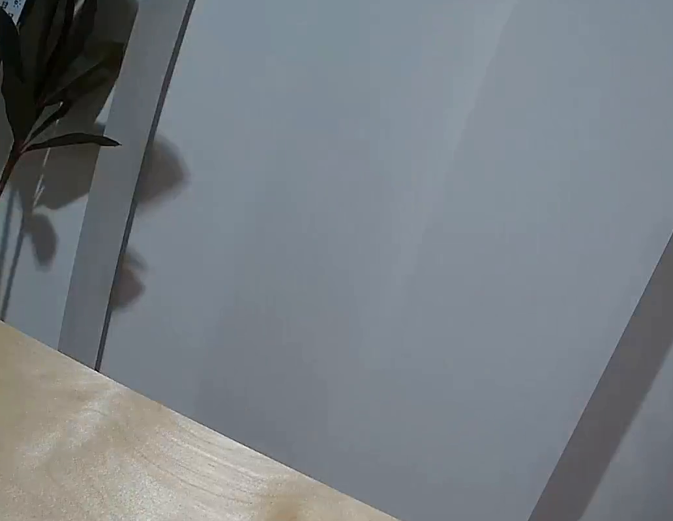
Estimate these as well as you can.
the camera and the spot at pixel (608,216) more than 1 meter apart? yes
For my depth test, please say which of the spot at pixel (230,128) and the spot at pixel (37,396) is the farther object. spot at pixel (230,128)
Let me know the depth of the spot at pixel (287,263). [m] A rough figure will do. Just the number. 1.8
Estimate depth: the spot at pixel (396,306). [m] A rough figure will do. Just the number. 1.5
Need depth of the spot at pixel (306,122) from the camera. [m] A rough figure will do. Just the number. 1.7
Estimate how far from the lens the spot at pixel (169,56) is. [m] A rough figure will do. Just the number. 1.8
